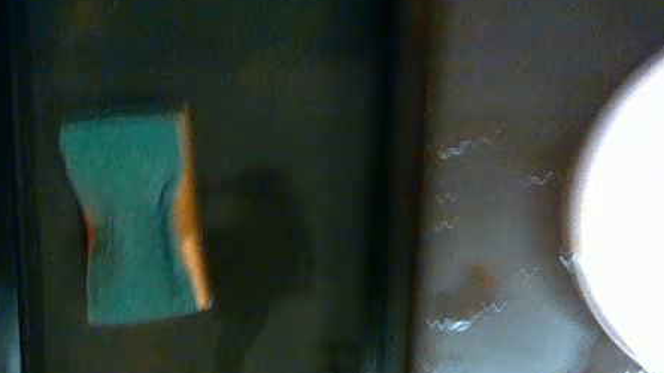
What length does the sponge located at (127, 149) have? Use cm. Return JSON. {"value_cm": 9.5}
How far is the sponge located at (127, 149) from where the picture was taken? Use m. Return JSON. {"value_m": 0.222}
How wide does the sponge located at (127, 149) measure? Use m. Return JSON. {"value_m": 0.052}
